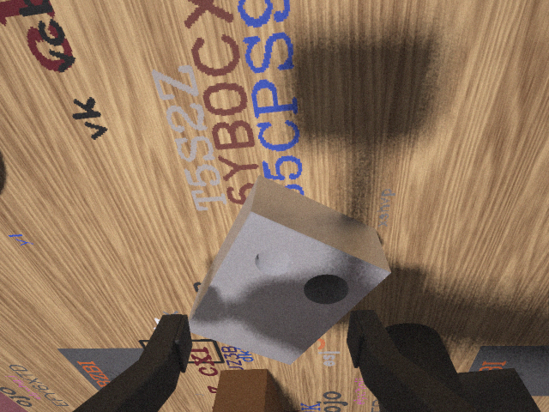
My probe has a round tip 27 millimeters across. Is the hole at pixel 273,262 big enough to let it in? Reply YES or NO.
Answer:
NO.
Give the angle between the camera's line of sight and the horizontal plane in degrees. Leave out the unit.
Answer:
56
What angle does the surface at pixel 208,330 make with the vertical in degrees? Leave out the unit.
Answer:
90
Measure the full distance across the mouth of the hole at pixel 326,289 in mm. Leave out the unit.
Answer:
22
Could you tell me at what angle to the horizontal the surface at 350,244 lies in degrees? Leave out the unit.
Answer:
90
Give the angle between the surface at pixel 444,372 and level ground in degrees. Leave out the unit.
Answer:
89
